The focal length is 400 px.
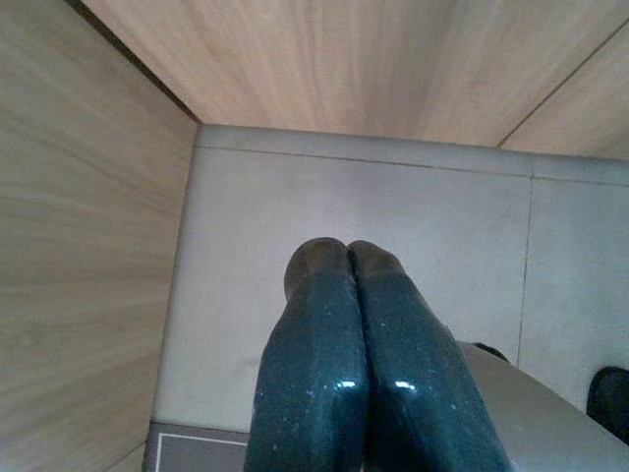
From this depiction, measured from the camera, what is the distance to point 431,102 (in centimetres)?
50.5

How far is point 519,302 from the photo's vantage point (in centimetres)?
64.3

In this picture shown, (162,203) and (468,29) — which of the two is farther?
(162,203)

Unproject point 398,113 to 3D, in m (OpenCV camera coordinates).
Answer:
(0.113, -0.168, 0.547)

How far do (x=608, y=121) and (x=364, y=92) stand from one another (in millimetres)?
312

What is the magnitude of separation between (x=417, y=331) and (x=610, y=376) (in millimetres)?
734

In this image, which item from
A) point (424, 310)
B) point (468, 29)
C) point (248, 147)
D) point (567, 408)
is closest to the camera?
point (424, 310)

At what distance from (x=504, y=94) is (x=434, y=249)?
280mm

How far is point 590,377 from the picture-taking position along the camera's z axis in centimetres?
62.5

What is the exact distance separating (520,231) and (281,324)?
26.75 inches

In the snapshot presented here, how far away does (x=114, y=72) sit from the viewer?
455mm

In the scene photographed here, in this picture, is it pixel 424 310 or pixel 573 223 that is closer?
pixel 424 310

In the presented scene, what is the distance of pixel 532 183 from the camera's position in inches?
25.63

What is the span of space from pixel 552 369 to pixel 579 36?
0.51m

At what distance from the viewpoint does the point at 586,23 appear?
1.060 ft

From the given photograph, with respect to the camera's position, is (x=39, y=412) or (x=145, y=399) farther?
(x=145, y=399)

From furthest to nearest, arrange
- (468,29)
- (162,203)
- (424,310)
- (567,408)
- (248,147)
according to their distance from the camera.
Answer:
(248,147) > (162,203) > (468,29) > (567,408) > (424,310)

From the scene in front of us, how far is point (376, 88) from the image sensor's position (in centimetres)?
48.1

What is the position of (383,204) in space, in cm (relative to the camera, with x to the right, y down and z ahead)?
(11.3, -5.1, 67.5)

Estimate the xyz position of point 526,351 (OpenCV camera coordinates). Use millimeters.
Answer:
(342, 194, 637)

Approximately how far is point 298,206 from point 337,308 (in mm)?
625

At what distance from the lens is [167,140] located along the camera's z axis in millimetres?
597

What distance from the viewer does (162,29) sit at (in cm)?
40.3
